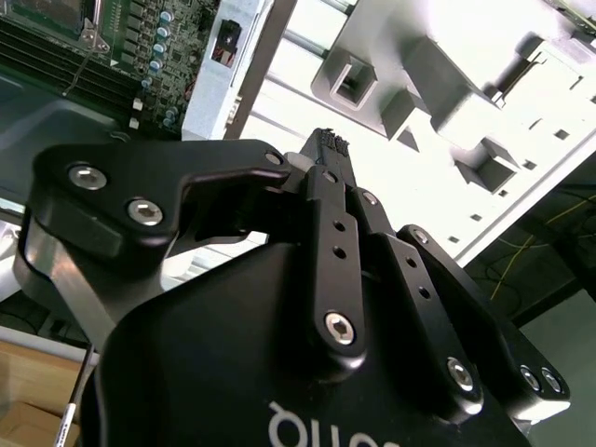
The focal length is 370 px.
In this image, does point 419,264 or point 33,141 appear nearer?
point 419,264

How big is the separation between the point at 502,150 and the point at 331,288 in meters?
0.35

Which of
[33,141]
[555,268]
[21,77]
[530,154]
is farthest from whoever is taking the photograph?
[555,268]

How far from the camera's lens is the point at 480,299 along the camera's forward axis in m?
0.11

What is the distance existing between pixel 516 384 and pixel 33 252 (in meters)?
0.12

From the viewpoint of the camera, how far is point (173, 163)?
0.302 ft

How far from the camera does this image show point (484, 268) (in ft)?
5.19

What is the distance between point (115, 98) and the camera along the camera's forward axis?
1.115ft

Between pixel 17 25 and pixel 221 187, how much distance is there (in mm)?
330

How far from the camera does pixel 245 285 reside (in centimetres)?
7.7

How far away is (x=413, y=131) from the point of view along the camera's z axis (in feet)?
1.19

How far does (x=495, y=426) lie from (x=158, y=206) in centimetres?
8.7

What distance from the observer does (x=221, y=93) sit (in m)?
0.18

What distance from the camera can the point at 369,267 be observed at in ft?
0.36

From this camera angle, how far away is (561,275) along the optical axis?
1.58m

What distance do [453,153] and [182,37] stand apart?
0.28 metres

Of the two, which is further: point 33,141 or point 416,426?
point 33,141

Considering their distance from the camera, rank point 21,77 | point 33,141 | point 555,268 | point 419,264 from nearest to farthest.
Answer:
point 419,264, point 33,141, point 21,77, point 555,268

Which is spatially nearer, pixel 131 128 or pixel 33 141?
pixel 33 141

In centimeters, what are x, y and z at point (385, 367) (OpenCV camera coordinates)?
(1.9, 3.1, 7.8)

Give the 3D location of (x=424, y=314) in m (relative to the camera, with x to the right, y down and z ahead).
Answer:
(0.030, 0.021, 0.086)

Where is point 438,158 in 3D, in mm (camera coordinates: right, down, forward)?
(148, -66, 384)

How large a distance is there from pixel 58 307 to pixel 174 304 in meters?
0.04
